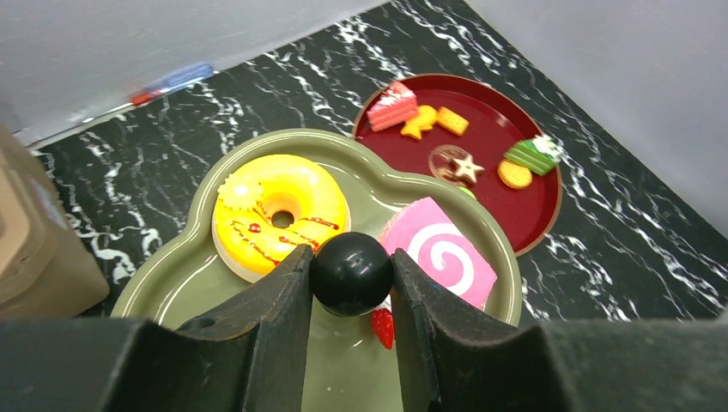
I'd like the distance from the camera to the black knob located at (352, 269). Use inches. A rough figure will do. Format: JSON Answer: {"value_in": 5}
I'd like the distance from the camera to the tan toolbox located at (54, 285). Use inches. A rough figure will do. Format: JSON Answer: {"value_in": 12}
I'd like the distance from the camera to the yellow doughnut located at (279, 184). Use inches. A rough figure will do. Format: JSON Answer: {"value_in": 7}
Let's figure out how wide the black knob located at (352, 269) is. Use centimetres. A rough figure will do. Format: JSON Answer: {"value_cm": 3}
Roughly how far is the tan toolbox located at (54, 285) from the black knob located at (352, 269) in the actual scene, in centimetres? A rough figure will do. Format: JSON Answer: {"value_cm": 31}
